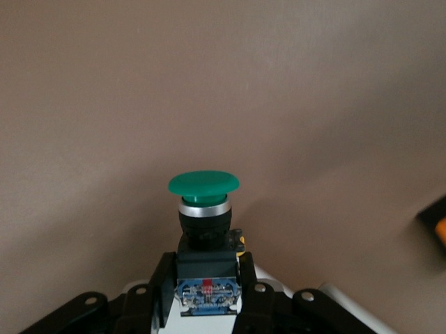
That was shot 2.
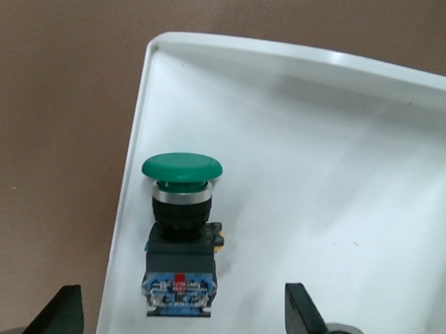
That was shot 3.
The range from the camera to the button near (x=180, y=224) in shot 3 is 6.5 in.
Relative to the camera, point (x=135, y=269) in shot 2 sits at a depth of 13.3 in.
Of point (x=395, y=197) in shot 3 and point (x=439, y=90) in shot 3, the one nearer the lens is point (x=439, y=90) in shot 3.
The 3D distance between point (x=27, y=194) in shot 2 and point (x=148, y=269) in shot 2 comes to 6.6 in.
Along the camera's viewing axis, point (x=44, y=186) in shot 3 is 10.6 in out.
